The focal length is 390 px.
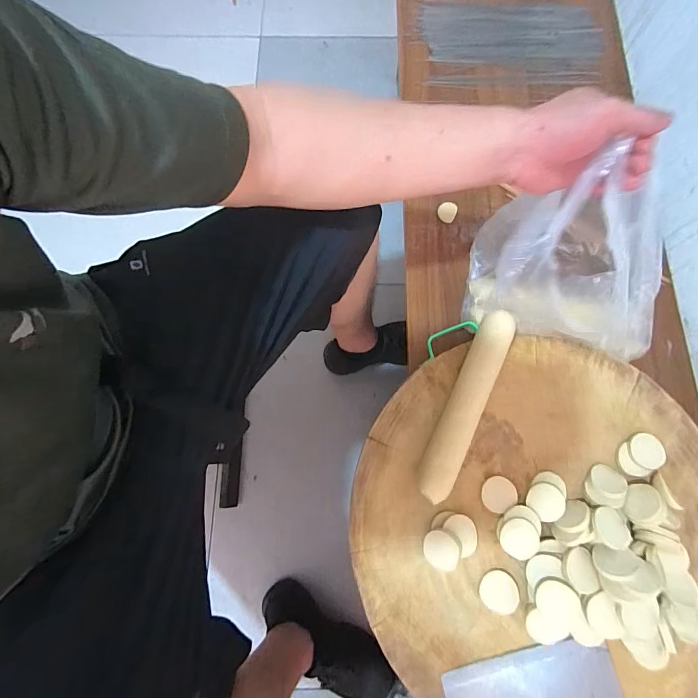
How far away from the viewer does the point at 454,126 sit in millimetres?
306

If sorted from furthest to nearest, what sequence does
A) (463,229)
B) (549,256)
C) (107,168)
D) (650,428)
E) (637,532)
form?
(463,229)
(650,428)
(637,532)
(549,256)
(107,168)

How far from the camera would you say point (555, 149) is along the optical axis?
305 millimetres

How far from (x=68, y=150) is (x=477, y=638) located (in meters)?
0.563

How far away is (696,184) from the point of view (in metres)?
0.553

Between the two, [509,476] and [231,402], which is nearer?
[231,402]

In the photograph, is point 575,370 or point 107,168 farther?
point 575,370

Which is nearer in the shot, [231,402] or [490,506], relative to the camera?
[231,402]

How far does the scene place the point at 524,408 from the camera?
49.3 centimetres

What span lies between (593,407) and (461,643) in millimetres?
318

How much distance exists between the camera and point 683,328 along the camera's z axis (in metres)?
0.596

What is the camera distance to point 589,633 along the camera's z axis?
411 mm

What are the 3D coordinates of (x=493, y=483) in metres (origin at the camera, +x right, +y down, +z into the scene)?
(0.177, 0.164, 0.469)

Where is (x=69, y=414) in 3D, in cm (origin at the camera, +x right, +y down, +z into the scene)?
(-21.3, 4.9, 30.4)

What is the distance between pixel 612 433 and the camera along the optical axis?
0.480 m

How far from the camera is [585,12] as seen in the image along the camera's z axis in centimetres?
70.8

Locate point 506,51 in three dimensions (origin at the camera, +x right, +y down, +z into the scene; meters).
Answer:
(0.293, -0.553, 0.689)

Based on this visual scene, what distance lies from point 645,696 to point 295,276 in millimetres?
588

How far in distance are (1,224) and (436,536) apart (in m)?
0.460

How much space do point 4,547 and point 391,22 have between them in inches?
54.50

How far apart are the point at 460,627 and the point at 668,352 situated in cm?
50.6

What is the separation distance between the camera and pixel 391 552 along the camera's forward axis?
0.457 meters

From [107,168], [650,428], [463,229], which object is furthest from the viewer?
[463,229]
